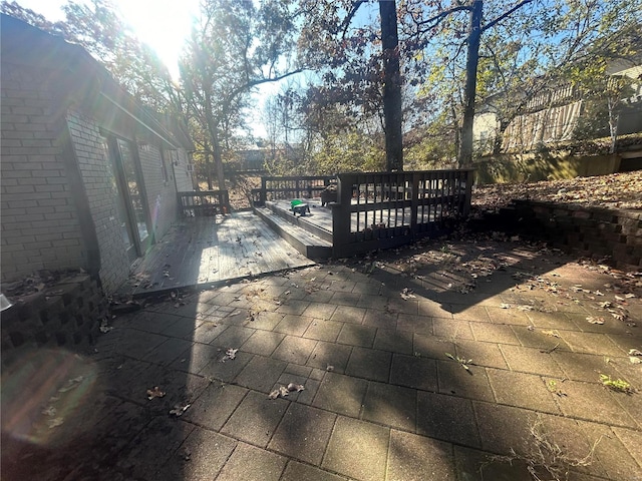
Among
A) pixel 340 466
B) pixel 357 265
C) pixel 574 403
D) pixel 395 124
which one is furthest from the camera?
pixel 395 124

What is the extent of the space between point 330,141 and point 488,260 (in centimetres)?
1310

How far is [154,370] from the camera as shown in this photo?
7.10ft

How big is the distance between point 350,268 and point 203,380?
8.62ft

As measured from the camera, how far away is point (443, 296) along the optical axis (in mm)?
3102

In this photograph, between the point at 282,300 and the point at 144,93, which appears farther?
the point at 144,93

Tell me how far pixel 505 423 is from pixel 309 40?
9.16 meters

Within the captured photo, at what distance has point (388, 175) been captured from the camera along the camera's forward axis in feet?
15.4

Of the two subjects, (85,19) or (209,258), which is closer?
(209,258)

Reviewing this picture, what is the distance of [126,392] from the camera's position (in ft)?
6.39

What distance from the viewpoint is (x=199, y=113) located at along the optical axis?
622 inches

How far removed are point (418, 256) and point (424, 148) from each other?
35.5ft

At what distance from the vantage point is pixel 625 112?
8461 mm

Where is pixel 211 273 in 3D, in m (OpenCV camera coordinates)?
(-1.67, 0.50, 4.08)

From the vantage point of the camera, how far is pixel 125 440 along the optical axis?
5.12 ft

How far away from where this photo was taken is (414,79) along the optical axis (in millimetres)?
6688

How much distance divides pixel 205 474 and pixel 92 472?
602mm

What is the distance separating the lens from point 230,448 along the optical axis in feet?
4.83

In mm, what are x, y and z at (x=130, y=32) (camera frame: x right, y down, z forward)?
(-9385, -10276, 13242)

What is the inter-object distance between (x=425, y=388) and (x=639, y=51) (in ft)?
40.7

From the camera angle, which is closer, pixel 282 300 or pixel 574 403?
pixel 574 403

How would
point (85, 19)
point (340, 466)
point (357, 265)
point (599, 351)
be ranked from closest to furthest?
point (340, 466)
point (599, 351)
point (357, 265)
point (85, 19)

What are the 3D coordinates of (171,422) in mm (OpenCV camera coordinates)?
(-930, 1130, 1664)
